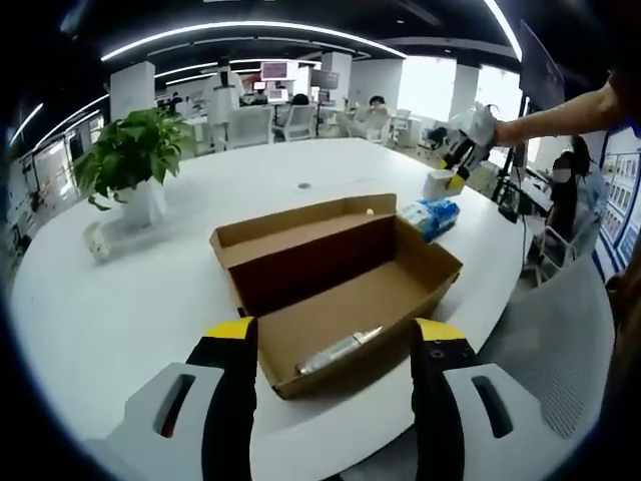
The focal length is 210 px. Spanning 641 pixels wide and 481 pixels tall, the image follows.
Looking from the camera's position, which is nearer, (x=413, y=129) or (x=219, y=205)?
(x=219, y=205)

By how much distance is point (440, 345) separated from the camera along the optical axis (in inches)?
2.97

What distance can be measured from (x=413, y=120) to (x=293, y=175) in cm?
457.1

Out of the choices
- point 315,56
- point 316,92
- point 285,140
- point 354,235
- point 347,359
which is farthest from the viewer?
point 315,56

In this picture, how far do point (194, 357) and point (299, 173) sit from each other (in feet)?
2.282

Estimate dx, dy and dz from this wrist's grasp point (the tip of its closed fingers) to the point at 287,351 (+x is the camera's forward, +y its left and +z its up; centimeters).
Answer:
(11.7, 5.1, -10.3)

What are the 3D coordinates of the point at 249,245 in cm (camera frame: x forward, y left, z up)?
(35.0, 13.8, -2.1)

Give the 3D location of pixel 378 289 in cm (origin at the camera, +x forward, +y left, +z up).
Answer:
(33.9, -8.0, -9.4)

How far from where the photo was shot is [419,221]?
15.80 inches

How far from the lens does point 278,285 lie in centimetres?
30.3

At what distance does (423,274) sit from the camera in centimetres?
34.4

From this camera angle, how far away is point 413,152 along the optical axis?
4.209m

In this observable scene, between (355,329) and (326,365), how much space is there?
0.387 ft

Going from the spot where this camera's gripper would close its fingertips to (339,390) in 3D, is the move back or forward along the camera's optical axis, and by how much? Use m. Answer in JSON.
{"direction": "forward", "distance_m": 0.082}

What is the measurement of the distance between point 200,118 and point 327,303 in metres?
3.538

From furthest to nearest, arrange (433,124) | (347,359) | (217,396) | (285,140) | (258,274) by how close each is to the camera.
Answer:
(433,124)
(285,140)
(258,274)
(347,359)
(217,396)

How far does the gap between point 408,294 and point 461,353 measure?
281mm

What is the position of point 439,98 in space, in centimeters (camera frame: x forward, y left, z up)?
(387.2, -263.8, 322.3)

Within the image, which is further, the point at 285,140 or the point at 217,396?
the point at 285,140

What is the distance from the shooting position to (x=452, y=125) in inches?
12.75

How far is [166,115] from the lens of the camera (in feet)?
1.214

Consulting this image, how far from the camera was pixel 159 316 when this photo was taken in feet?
0.797

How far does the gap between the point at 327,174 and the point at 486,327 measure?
0.647m

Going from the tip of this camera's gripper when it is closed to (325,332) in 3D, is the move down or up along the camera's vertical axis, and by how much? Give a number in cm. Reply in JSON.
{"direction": "down", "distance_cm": 8.6}

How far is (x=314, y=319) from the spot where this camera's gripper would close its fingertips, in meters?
0.178

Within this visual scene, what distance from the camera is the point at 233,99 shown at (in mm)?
2081

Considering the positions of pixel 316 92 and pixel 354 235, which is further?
pixel 316 92
